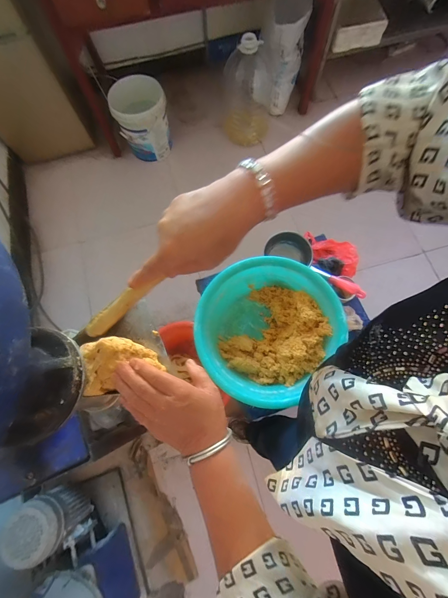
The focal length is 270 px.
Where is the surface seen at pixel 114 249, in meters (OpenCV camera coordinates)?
(-0.685, -0.311, 1.706)

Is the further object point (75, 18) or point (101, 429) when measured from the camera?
point (75, 18)

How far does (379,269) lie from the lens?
142.8cm

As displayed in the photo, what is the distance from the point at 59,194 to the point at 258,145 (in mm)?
1468

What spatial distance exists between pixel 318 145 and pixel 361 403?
8.98 inches

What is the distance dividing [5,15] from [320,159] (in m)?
2.030

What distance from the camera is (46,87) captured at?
1659mm

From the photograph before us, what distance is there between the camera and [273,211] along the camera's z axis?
0.256m

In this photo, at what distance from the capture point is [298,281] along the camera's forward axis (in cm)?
87.8

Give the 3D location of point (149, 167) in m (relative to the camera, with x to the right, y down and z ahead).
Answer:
(-0.520, -0.912, 1.889)

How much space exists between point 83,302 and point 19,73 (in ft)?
4.495

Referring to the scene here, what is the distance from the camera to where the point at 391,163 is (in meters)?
0.252

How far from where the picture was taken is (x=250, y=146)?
201.6 centimetres

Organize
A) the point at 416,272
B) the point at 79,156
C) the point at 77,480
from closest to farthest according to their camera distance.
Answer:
the point at 77,480 → the point at 416,272 → the point at 79,156

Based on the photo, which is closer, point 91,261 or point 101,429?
point 101,429

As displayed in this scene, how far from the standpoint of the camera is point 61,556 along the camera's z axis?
1036mm

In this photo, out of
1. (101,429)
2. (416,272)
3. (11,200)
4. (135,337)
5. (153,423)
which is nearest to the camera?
(153,423)

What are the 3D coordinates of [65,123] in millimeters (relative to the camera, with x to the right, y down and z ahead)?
(-1095, -1211, 1870)

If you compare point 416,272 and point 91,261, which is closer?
point 416,272

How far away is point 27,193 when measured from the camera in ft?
6.312

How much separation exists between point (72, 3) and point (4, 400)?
5.853 ft

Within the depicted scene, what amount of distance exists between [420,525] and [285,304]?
0.790 meters

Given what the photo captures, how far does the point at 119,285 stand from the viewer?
1.590 metres
